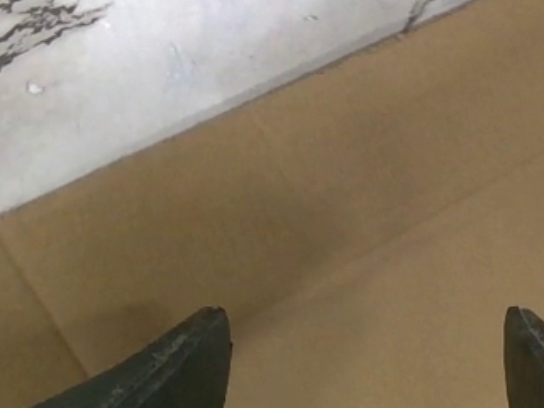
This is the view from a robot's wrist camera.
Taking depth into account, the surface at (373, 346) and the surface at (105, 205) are 7.7 centimetres apart.
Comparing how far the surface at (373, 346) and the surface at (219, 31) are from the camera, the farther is the surface at (373, 346).
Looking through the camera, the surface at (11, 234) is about 16.0 centimetres away.
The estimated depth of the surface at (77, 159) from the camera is 16.1 centimetres.
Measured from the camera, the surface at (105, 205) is 16.5 centimetres away.
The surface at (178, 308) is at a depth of 17.4 centimetres.
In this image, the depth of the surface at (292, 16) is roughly 16.9 centimetres.
